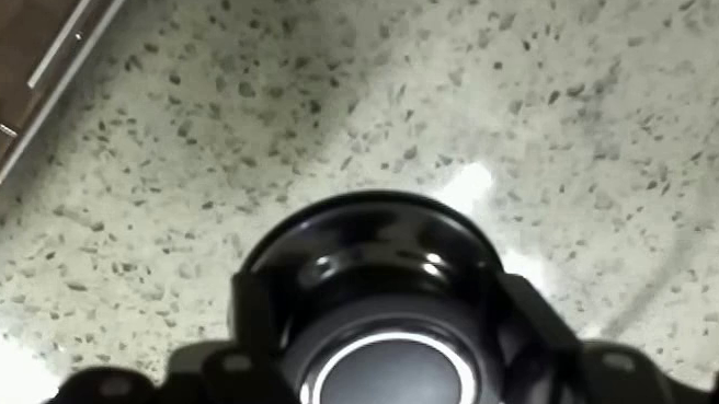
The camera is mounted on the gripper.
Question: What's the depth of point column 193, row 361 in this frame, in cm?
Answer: 13.0 centimetres

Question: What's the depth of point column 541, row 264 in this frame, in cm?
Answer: 25.5 centimetres

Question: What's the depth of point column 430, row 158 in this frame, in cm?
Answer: 23.0 centimetres

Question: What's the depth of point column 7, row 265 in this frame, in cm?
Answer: 21.3 centimetres

